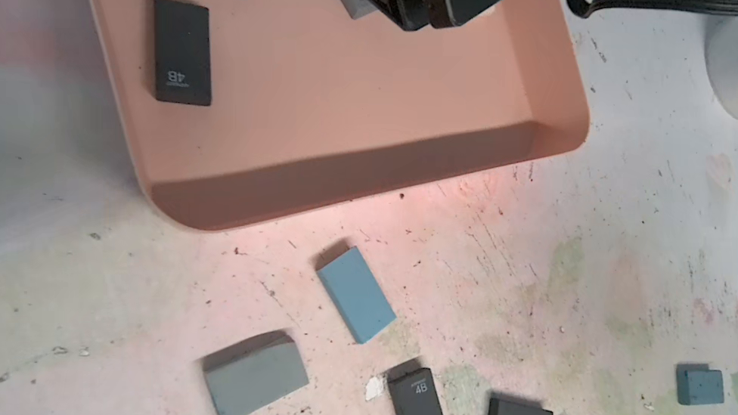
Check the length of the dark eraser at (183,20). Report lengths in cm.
Somewhere around 4.8 cm.
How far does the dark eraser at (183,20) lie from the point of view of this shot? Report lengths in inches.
Approximately 9.8 in.
